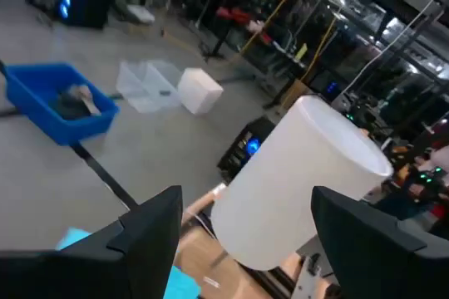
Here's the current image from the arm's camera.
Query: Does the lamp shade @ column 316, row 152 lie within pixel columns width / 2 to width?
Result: yes
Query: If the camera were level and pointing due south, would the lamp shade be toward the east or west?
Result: west
